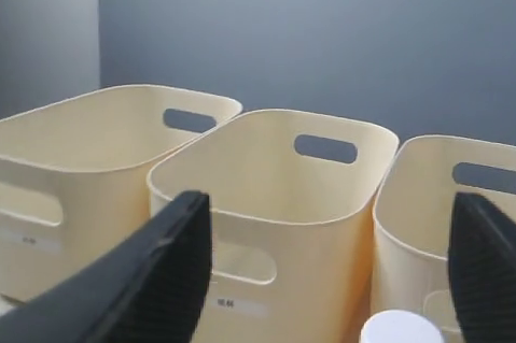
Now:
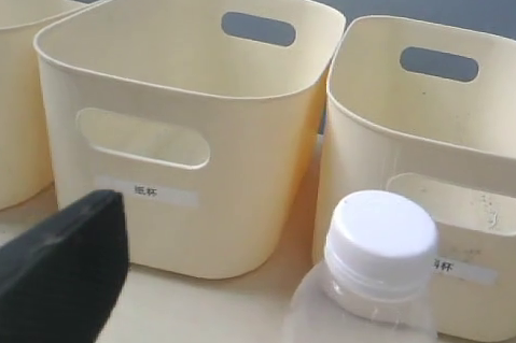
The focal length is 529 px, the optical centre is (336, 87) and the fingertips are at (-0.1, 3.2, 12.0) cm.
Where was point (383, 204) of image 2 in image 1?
[402, 322]
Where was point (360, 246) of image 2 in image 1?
out of view
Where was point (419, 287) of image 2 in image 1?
out of view
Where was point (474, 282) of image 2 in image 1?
out of view
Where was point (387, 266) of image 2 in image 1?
out of view
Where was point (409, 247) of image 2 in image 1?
out of view
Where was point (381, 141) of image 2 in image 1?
[418, 263]
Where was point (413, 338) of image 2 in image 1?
out of view
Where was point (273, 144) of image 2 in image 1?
[328, 263]
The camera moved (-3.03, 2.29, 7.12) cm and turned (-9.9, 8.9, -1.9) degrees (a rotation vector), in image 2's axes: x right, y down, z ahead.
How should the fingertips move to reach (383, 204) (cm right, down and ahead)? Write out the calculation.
Same point in image 1: (402, 322)
Lens distortion: small
Without the rotation = (402, 322) rotated by (9.9, -8.9, 1.9) degrees = (312, 219)
Shift in x = 312 - 383 = -71 px
Pixels from centre = 312 - 336 = -24 px
Depth = (focal length * move right - pixels from centre * move ahead) / shift = (529 * (-3.03) - (-24) * 7.12) / (-71) = (-1602.87 - (-170.88)) / (-71) = -1431.99 / (-71) = 20.2 cm
Right of the camera = (x - centre x) * depth / focal length = (383 - 336) * 20.2 / 529 = 1.8 cm
Down from the camera = (y - centre y) * depth / focal length = (204 - 87) * 20.2 / 529 = 4.5 cm
Offset = (right, down, depth) - fingertips = (1.8, 4.5, 20.2) - (-0.1, 3.2, 12.0) = (1.9, 1.3, 8.2) cm
Is that point where the fingertips would close? no
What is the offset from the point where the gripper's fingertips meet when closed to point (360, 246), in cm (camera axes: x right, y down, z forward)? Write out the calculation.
Same point in image 1: out of view, so can't triangulate
Depth ≈ 17.9 cm
Right of the camera = (x - centre x) * depth / focal length = (360 - 336) * 17.9 / 529 = 0.8 cm
Down from the camera = (y - centre y) * depth / focal length = (246 - 87) * 17.9 / 529 = 5.4 cm
Offset = (right, down, depth) - fingertips = (0.8, 5.4, 17.9) - (-0.1, 3.2, 12.0) = (0.9, 2.2, 5.9) cm
Is that point where the fingertips would close? no
